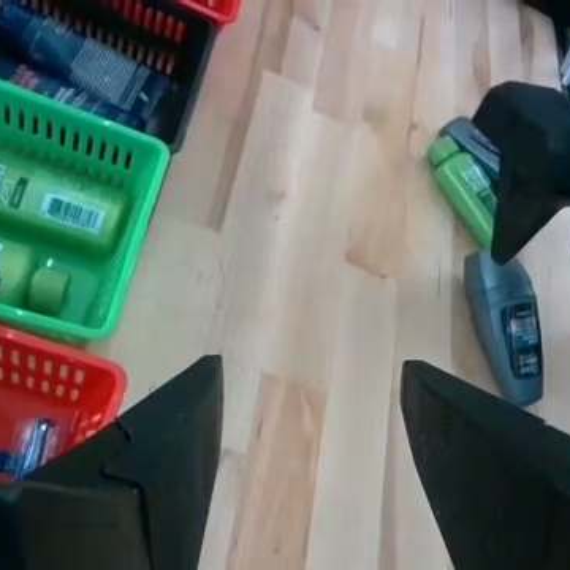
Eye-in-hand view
Quick one: is the black basket at 165,37 right or left of the gripper in the frame?
left
To withdraw sideways from the dark blue tube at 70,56, should the gripper move to the left or to the right?
right
If the robot picked up the black basket at 165,37, which horizontal direction would it need to carry it to reach the green bottle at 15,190?
left
Which vertical direction in image space increases the gripper's clearance from the green bottle?
down
If the gripper has to avoid the dark blue tube, which way should it move vertically in the image, up or down?
down
